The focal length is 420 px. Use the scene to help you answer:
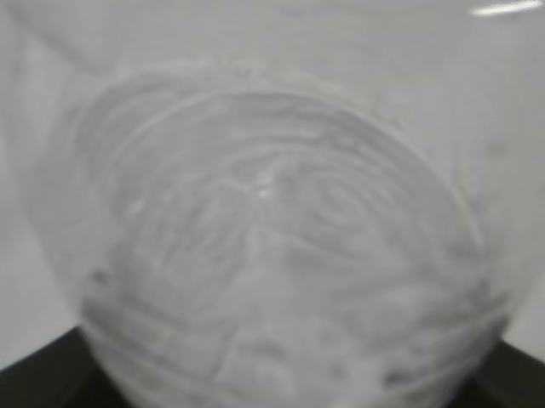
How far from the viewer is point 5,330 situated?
0.286 metres

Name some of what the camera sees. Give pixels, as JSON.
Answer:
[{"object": "bottle", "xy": [272, 229]}]

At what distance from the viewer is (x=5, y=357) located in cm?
27.7
